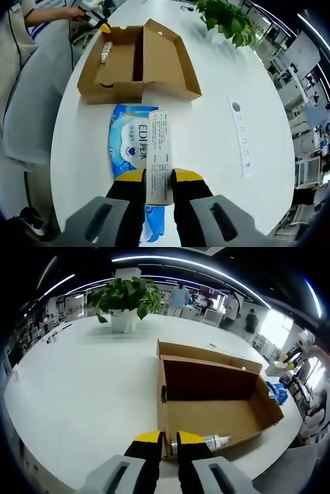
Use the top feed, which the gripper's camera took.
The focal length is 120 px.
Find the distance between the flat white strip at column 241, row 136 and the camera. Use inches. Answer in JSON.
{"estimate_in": 13.4}
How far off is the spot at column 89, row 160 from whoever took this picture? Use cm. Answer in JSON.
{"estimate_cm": 23.7}
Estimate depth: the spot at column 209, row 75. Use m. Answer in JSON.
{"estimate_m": 0.408}
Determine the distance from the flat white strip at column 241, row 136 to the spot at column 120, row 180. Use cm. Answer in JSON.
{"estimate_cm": 38.8}
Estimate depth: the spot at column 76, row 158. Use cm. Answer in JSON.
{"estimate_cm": 22.9}
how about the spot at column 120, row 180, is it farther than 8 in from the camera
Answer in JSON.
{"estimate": false}
